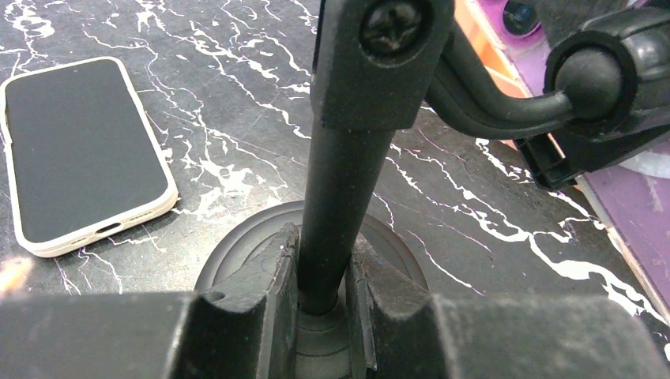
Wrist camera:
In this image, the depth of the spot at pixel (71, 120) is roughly 215 mm.
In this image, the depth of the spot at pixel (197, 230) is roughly 187 mm.
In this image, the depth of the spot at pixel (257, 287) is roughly 81 mm.
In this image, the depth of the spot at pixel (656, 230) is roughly 98 mm.
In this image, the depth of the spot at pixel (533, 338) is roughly 31 mm.
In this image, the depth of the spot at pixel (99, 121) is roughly 216 mm.
